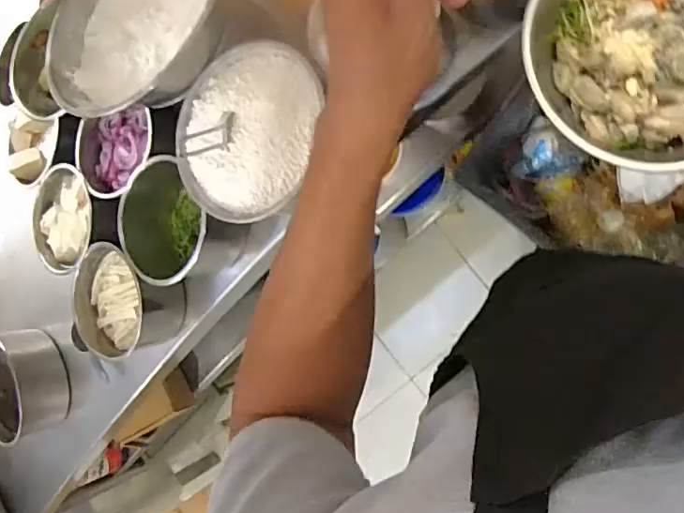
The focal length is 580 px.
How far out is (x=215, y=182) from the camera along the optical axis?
50.4cm

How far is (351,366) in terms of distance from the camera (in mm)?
393

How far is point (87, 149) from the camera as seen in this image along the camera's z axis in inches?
24.13

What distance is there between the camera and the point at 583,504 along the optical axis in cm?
18.8

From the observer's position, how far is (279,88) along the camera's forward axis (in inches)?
19.18

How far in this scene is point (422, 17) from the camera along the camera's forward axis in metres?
0.280

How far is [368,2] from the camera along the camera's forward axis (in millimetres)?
276

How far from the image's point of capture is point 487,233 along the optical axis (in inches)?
52.01
